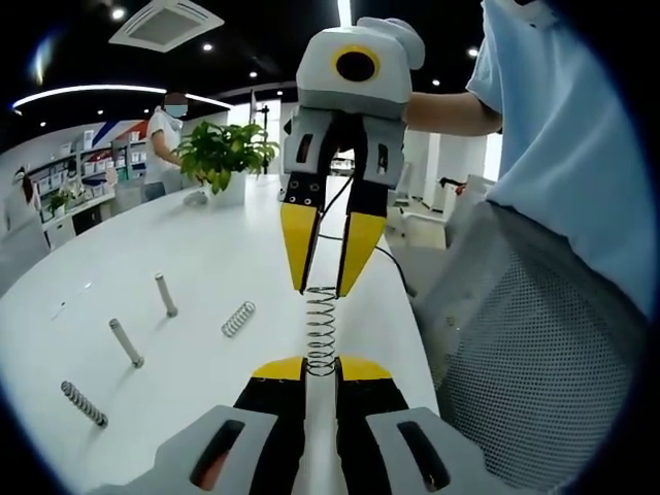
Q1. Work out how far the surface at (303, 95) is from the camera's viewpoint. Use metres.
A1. Approximately 0.12 metres

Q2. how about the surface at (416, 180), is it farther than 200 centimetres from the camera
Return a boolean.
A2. True

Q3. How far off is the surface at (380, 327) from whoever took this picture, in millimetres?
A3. Approximately 235 millimetres

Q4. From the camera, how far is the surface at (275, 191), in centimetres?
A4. Approximately 102 centimetres

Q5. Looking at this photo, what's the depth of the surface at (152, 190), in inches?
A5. Approximately 43 inches

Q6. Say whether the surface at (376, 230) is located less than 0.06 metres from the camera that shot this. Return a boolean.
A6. False

